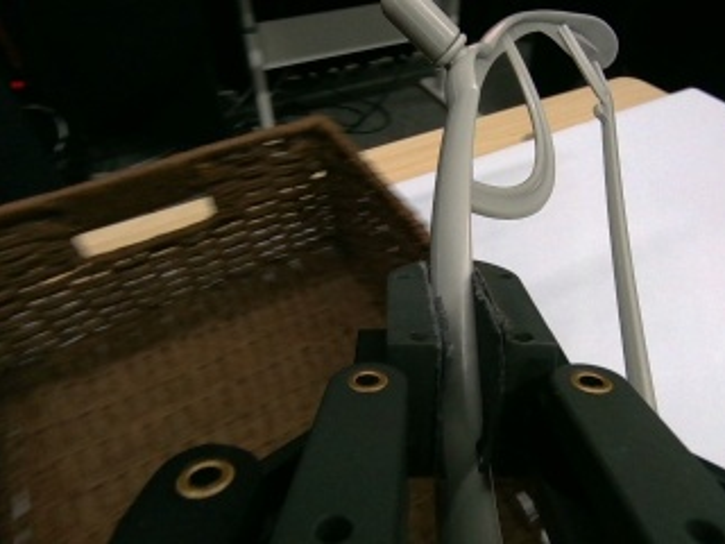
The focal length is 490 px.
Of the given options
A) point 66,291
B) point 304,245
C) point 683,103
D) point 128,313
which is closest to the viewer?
point 66,291

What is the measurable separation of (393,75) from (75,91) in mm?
1227

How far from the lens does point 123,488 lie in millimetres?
293

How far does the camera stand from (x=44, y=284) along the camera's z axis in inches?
12.70

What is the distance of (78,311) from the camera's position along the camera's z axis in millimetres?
347

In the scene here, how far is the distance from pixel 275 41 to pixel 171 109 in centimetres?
41.3

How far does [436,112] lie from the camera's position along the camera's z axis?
190.4cm

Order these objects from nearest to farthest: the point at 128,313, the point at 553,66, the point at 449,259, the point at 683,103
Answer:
the point at 449,259 → the point at 128,313 → the point at 683,103 → the point at 553,66

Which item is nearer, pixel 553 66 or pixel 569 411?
pixel 569 411

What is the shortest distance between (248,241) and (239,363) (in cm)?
9.1

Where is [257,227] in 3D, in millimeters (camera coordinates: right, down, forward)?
(-78, -33, 373)

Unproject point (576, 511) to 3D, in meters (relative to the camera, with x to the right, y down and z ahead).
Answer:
(0.027, 0.031, 0.061)

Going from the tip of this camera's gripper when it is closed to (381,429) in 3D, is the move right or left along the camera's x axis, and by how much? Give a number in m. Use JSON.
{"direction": "left", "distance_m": 0.018}

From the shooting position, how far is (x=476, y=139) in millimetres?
577

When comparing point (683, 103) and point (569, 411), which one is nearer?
point (569, 411)

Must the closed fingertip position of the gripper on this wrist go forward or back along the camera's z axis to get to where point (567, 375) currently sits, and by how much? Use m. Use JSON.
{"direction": "back", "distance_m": 0.041}

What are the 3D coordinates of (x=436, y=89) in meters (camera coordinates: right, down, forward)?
(0.311, -0.767, 2.039)

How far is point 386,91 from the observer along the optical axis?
6.653 feet

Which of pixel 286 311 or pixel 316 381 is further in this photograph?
pixel 286 311

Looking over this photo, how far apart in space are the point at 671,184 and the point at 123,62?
1.360 meters

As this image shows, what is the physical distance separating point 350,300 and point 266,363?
7.8 cm

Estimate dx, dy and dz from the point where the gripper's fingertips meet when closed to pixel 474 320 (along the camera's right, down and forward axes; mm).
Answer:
(1, 3, -20)

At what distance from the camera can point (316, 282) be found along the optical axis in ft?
1.287

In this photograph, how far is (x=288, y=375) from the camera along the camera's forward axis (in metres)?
0.338

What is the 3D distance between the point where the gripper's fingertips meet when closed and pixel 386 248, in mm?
205

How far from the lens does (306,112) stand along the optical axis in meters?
1.926

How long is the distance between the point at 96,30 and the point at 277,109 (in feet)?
2.468
